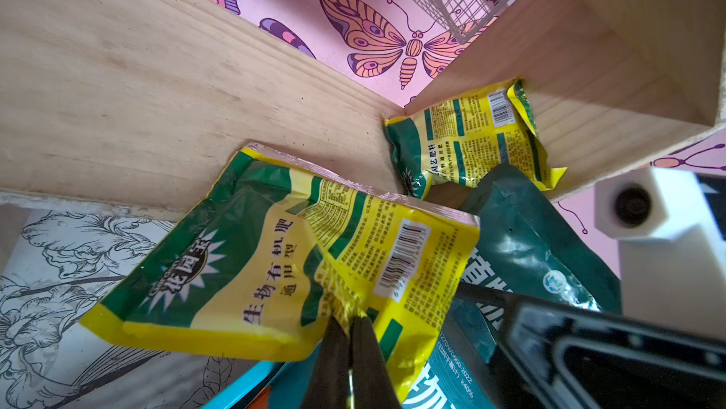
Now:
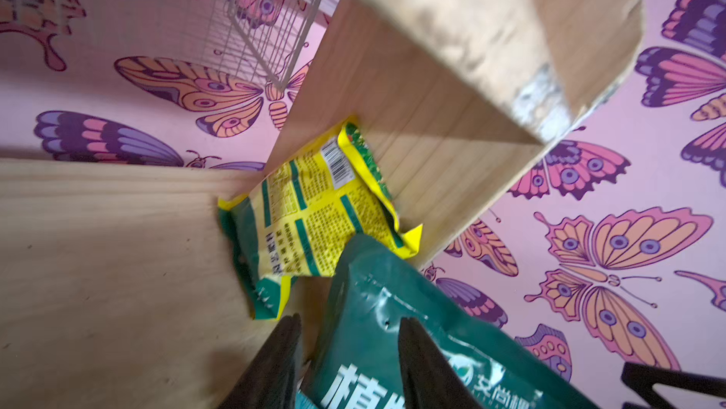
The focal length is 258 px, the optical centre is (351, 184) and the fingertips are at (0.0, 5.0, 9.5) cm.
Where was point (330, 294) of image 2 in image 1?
[467, 200]
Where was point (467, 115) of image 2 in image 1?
[646, 91]
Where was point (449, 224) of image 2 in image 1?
[592, 173]
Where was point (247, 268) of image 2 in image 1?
[404, 165]
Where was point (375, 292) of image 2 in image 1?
[507, 206]
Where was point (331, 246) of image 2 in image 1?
[479, 166]
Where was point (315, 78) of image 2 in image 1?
[488, 40]
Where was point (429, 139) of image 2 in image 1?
[595, 106]
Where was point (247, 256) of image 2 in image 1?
[407, 156]
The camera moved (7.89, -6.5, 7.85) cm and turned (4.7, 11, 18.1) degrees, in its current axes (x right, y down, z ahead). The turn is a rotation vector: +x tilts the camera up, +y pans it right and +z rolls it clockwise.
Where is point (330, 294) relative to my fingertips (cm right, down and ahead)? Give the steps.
Match in image 1: (467, 200)
Lens distortion: small
Corrected for the turn = (467, 200) rotated by (-4.7, -11, -18.1) degrees = (415, 192)
Shift in y = 192 − 294 = -102 px
Pixels from centre = 192 − 184 = 8 px
Depth = (focal length × move down − pixels from centre × move ahead) / shift = (258 × (-6.5) − 8 × 7.85) / (-102) = (-1677 − 62.8) / (-102) = -1739.8 / (-102) = 17.1 cm
Right of the camera ≈ -1.4 cm
Down from the camera ≈ 6.8 cm
Offset = (right, down, depth) − fingertips = (-1.4, 6.8, 17.1) − (0.0, 5.0, 9.5) = (-1.4, 1.8, 7.6) cm
Is that point where the fingertips would close? no
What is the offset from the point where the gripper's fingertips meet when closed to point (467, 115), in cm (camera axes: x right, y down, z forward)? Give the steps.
Match in image 1: (646, 91)
Lens distortion: small
Corrected for the turn = (646, 91) rotated by (-4.7, -11, -18.1) degrees = (515, 63)
Shift in y = 63 − 115 = -52 px
Pixels from centre = 63 − 184 = -121 px
Depth = (focal length × move down − pixels from centre × move ahead) / shift = (258 × (-6.5) − (-121) × 7.85) / (-52) = (-1677 − (-949.85)) / (-52) = -727.15 / (-52) = 14.0 cm
Right of the camera ≈ 6.3 cm
Down from the camera ≈ -3.5 cm
Offset = (right, down, depth) − fingertips = (6.3, -3.5, 14.0) − (0.0, 5.0, 9.5) = (6.3, -8.5, 4.5) cm
Is that point where the fingertips would close? no
